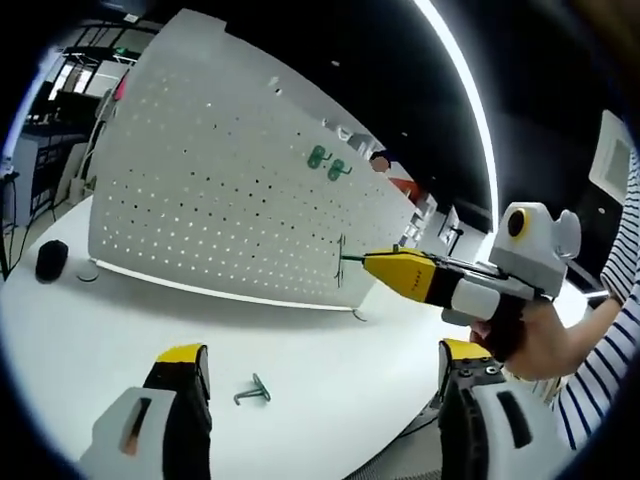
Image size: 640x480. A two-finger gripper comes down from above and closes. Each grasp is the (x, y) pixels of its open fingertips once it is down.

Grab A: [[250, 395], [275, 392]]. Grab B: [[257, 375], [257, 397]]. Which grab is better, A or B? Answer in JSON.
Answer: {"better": "A", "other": "slips"}

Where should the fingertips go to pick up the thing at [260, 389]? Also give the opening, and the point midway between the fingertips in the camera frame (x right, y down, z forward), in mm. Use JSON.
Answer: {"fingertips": [[247, 386], [271, 392]], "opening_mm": 33, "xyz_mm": [-81, 188, 224]}

